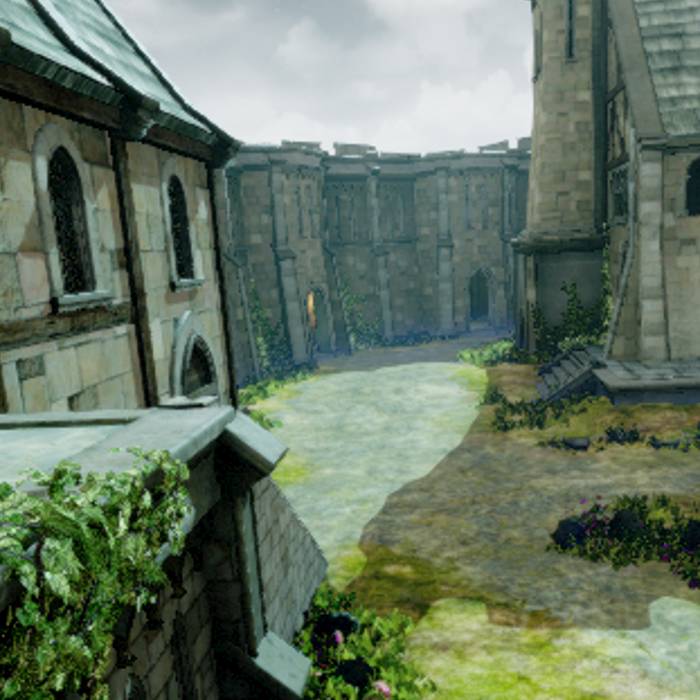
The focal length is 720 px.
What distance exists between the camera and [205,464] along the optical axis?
6.59 metres

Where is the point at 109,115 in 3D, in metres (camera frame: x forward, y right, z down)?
(10.61, -3.43, -3.29)

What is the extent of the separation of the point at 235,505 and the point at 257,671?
173cm

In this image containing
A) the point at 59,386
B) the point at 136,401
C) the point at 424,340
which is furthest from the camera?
the point at 424,340

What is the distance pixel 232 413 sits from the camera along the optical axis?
697 cm

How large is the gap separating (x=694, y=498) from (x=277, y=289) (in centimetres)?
2428

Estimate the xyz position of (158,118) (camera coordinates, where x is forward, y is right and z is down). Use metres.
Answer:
(12.20, -3.13, -3.75)

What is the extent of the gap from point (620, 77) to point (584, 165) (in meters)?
3.58

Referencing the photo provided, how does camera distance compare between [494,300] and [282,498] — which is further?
[494,300]

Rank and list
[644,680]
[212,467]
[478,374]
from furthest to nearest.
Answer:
[478,374] → [644,680] → [212,467]

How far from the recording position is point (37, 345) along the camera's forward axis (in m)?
8.75

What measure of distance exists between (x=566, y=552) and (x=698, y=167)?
68.5 ft

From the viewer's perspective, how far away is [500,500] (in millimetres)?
14571

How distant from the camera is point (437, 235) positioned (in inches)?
1705

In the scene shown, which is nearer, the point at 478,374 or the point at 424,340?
the point at 478,374

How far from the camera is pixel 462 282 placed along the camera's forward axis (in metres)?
43.4

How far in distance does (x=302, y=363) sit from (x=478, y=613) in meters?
25.1

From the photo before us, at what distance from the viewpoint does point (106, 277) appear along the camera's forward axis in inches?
419

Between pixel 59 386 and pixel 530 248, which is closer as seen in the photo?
pixel 59 386

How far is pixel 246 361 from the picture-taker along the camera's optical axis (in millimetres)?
31474

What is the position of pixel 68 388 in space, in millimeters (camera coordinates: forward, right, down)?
(9368, -3649, 528)

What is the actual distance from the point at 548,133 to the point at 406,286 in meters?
16.3

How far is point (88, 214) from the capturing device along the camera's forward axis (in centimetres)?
1018
